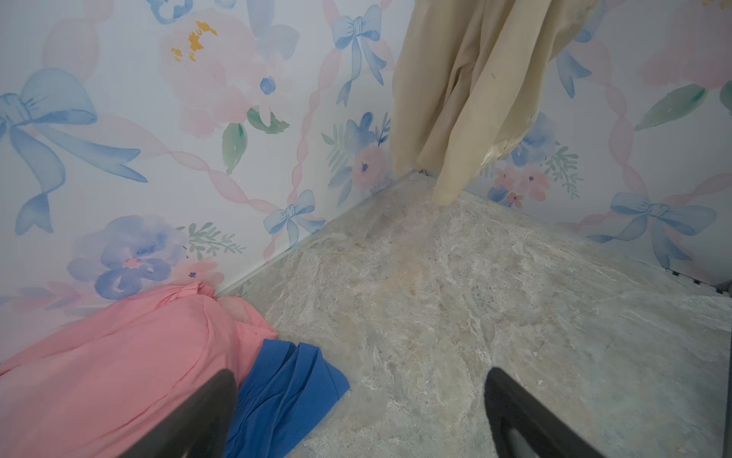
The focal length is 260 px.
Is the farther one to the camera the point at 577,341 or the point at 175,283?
the point at 175,283

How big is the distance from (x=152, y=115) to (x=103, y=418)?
1.212 feet

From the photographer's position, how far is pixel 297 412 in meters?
0.364

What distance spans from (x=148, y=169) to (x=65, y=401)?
0.975ft

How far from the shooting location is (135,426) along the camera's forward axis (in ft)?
0.875

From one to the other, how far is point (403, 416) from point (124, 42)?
615 mm

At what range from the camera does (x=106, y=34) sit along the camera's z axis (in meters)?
0.329

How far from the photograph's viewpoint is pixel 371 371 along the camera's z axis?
0.417 meters

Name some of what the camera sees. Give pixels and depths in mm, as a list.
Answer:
- royal blue cloth (285, 388): 395 mm

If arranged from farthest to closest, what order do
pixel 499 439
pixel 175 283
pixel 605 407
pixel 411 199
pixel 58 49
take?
pixel 411 199
pixel 175 283
pixel 605 407
pixel 58 49
pixel 499 439

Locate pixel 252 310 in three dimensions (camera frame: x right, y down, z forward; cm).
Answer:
(-21.3, 14.1, 50.6)

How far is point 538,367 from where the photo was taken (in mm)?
403

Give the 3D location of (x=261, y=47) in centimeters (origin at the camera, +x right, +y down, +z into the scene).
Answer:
(-17.5, -30.6, 45.2)

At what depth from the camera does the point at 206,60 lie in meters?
0.407

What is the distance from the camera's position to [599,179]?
580 mm

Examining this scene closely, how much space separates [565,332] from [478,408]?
8.24 inches

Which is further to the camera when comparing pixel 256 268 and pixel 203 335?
pixel 256 268

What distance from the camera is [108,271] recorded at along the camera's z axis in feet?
1.392
